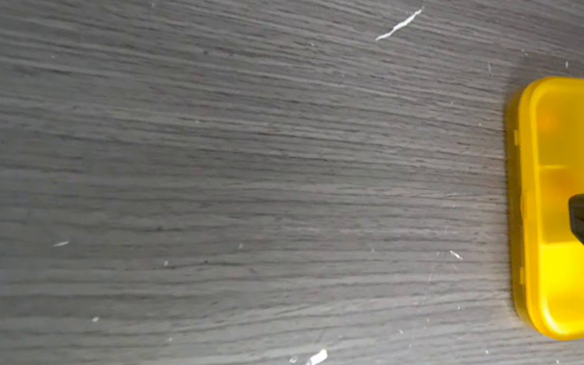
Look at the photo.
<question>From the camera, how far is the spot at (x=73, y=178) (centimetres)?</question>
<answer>That's 16 cm.</answer>
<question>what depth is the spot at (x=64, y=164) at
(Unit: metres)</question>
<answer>Maybe 0.16 m.</answer>
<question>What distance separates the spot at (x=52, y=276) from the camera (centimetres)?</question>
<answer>Estimated at 16 cm.</answer>
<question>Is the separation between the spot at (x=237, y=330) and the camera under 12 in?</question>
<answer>Yes.</answer>
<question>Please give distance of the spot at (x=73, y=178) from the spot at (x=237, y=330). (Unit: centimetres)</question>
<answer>I'd say 6 cm.</answer>
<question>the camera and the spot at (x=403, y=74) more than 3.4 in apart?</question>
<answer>Yes.</answer>
